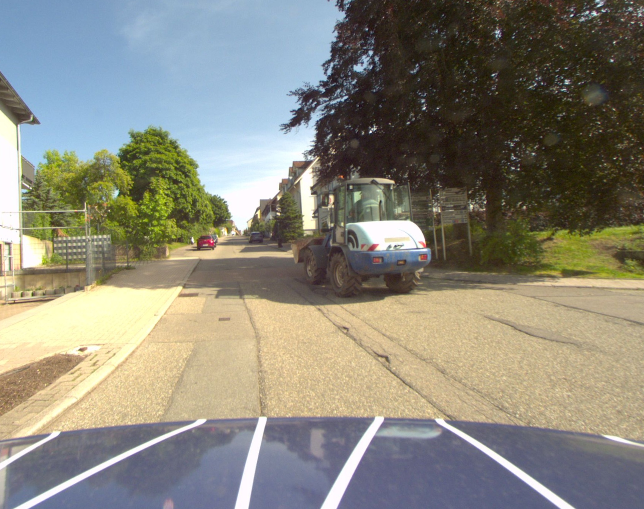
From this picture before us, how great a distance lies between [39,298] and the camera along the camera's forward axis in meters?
10.5

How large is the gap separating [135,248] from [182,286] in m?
12.5

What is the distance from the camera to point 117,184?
22.4 meters

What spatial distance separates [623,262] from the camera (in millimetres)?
12818

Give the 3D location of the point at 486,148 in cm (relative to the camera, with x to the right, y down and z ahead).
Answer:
(437, -294, 1035)

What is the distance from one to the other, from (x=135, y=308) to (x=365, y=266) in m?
5.15

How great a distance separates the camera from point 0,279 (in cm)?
1154

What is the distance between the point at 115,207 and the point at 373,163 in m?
18.6

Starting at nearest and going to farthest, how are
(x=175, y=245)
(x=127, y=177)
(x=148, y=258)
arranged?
1. (x=148, y=258)
2. (x=127, y=177)
3. (x=175, y=245)

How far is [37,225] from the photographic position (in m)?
16.2

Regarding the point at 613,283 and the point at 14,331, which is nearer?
the point at 14,331

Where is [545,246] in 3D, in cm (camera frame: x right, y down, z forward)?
(790, -30, 1420)

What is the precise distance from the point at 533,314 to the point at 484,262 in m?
5.41

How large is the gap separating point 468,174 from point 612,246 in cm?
662

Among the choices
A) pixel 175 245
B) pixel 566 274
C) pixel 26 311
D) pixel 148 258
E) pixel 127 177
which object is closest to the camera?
pixel 26 311

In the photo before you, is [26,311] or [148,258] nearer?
[26,311]

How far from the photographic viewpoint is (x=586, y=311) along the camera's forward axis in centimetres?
749

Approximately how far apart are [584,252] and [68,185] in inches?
1114

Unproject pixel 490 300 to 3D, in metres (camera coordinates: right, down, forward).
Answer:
(3.62, 1.00, 8.49)

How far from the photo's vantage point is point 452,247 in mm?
15907

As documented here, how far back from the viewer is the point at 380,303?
8189mm

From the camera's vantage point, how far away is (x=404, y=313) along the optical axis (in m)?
7.22
